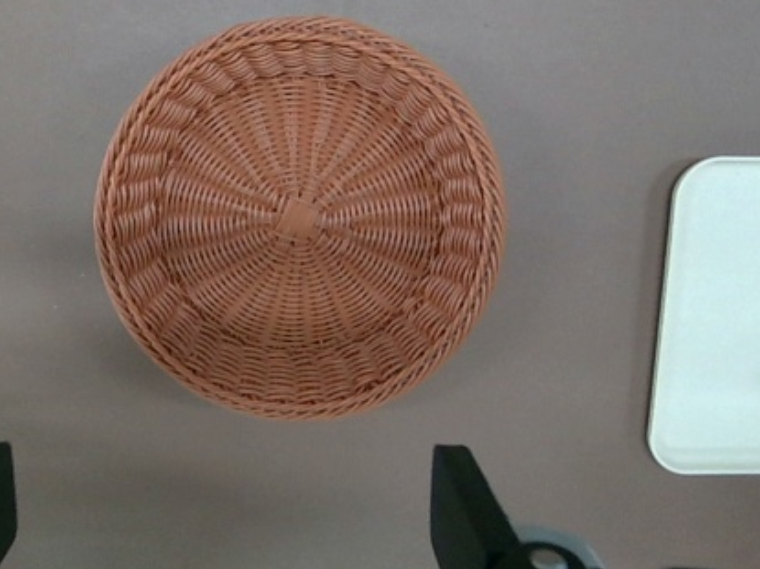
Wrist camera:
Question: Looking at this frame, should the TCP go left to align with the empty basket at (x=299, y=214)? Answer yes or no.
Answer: no

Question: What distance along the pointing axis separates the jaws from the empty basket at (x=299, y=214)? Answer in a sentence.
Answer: In the gripper's forward direction, the gap from the tips to the empty basket at (x=299, y=214) measures 0.393 meters.

